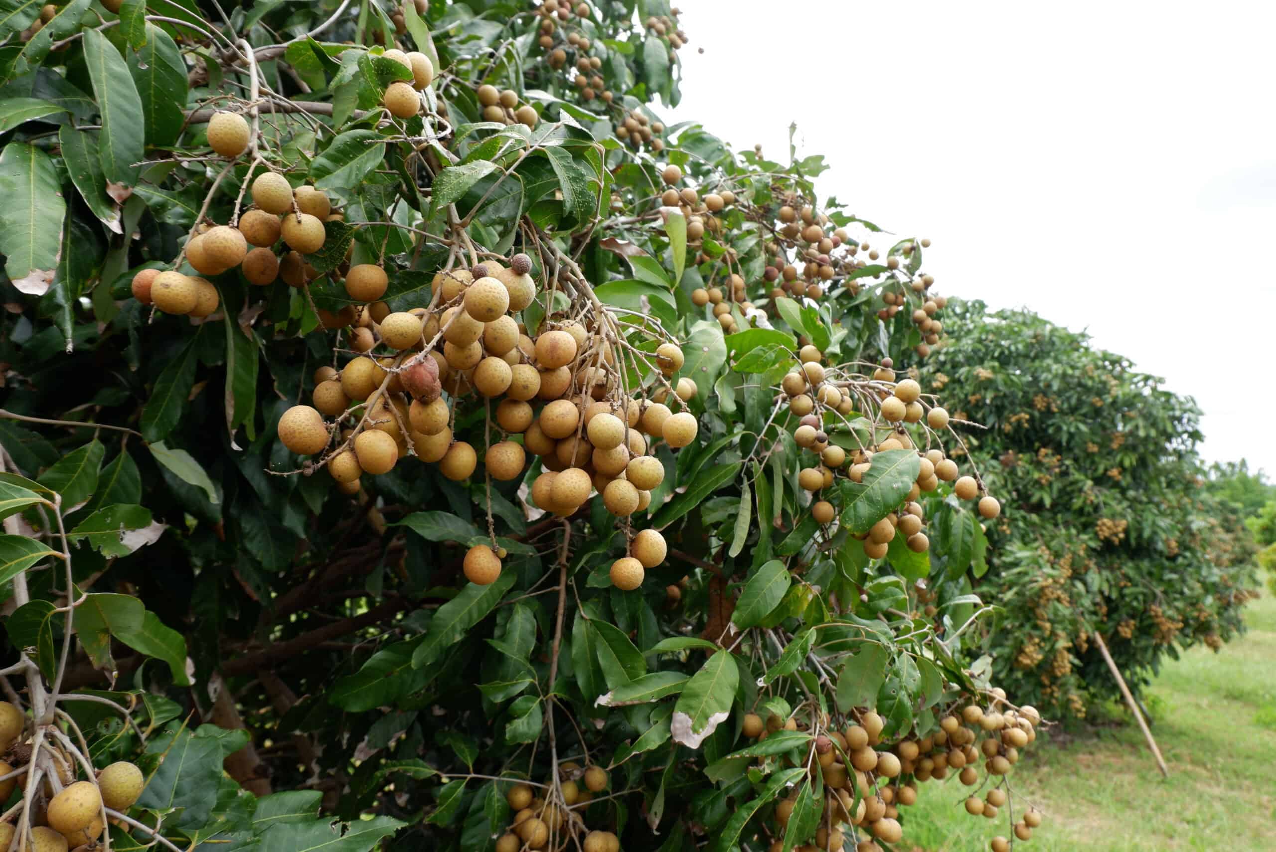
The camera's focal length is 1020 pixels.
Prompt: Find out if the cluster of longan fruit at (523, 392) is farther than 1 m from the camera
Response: no

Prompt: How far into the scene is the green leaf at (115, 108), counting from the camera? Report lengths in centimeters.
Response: about 58.4 cm

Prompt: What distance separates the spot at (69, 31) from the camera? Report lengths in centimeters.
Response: about 59.6 cm

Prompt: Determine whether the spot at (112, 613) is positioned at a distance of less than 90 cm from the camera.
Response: yes

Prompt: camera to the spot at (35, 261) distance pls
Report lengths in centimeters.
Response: about 56.5 cm

